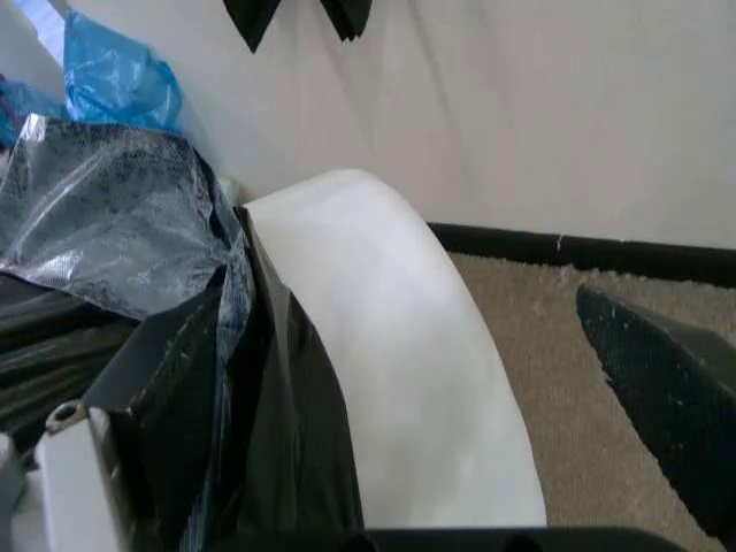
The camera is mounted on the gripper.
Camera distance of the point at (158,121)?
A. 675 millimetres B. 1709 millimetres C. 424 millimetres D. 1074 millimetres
A.
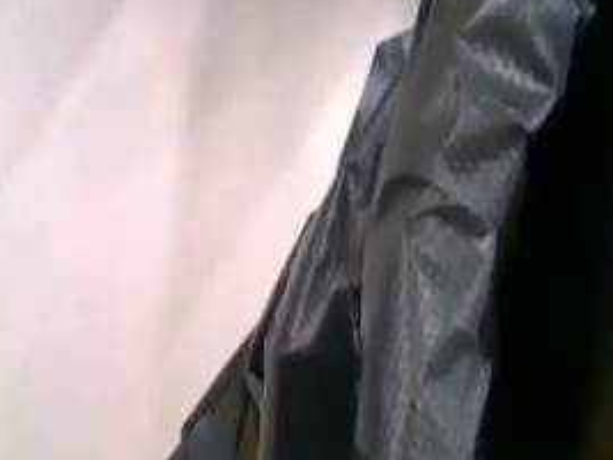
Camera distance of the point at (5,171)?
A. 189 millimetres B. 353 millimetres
B.
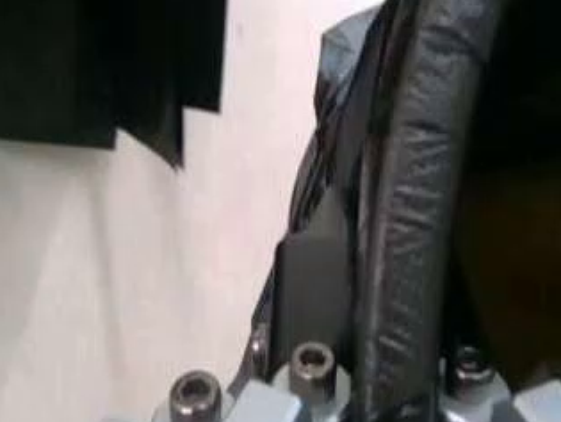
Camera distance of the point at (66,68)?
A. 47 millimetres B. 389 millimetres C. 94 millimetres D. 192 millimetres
B.
